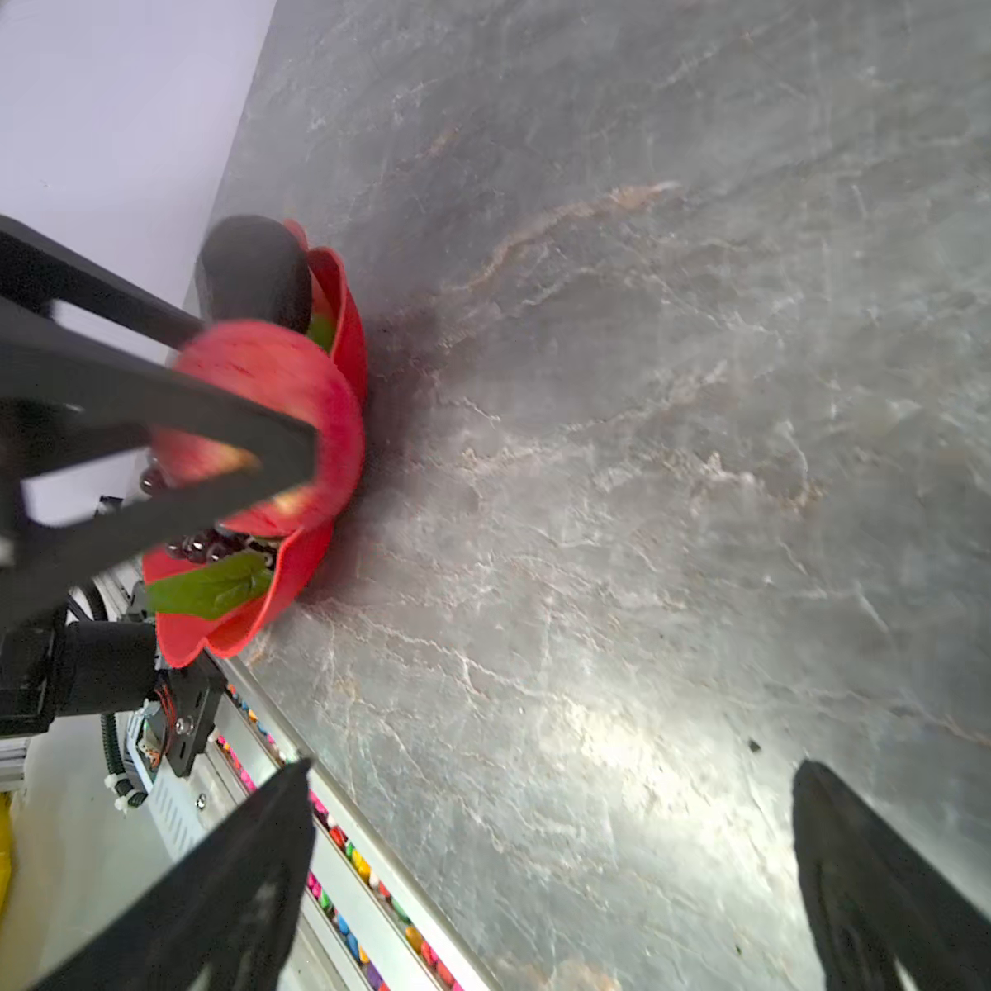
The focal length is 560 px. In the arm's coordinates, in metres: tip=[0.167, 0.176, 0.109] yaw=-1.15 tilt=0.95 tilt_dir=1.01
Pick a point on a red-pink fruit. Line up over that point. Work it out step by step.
Red-pink fruit: at (253, 359)
Where the gripper would land: (747, 726)
Offset right in the image ≈ -0.103 m
Offset up in the image ≈ 0.102 m
Image right, in the arm's axes = (cos(yaw), sin(yaw)) = (cos(-1.15), sin(-1.15)) = (0.408, -0.913)
Image up, in the arm's axes = (-sin(yaw), cos(yaw)) = (0.913, 0.408)
Move = offset right × image right + offset up × image up = -0.103 × (0.408, -0.913) + 0.102 × (0.913, 0.408) = (0.051, 0.136) m
New position = tip + move = (0.167, 0.176) + (0.051, 0.136) = (0.218, 0.312) m
Length of the move = √(0.051² + 0.136²) = 0.145 m
Lined up before moving (within 0.02 m)? 0.145 ≥ 0.02, so no
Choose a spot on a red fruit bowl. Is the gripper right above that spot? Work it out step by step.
Red fruit bowl: at (187, 634)
Where the gripper would land: (747, 726)
Offset right in the image ≈ -0.307 m
Offset up in the image ≈ 0.028 m
Image right, in the arm's axes = (cos(yaw), sin(yaw)) = (cos(-1.15), sin(-1.15)) = (0.408, -0.913)
Image up, in the arm's axes = (-sin(yaw), cos(yaw)) = (0.913, 0.408)
Move = offset right × image right + offset up × image up = -0.307 × (0.408, -0.913) + 0.028 × (0.913, 0.408) = (-0.100, 0.292) m
New position = tip + move = (0.167, 0.176) + (-0.100, 0.292) = (0.067, 0.468) m
Length of the move = √((-0.100)² + 0.292²) = 0.309 m
Lined up (within 0.02 m)? 0.309 ≥ 0.02, so no
